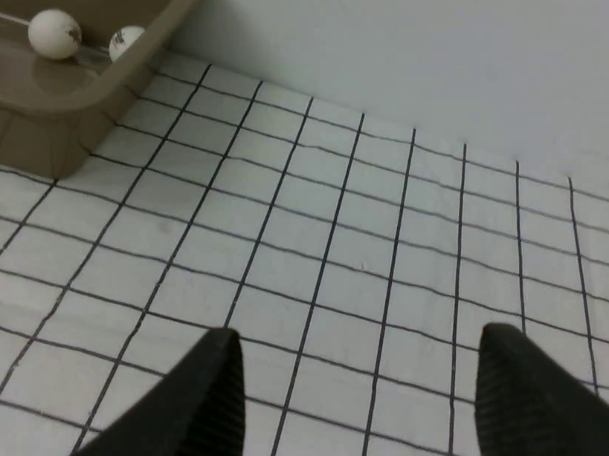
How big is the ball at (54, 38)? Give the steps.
Real size ≈ 4.0 cm
Edge pixels: (54, 9), (54, 59)
Size in the image = 59 − 9 = 50 px
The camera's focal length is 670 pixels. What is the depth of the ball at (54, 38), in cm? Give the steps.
Depth = focal length × real size ÷ size in the image = 670 × 4.0 ÷ 50 = 53.6 cm
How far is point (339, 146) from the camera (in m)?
0.56
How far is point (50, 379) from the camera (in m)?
0.36
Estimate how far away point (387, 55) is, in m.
0.56
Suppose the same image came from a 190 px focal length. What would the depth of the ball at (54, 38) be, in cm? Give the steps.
Depth = focal length × real size ÷ size in the image = 190 × 4.0 ÷ 50 = 15.2 cm
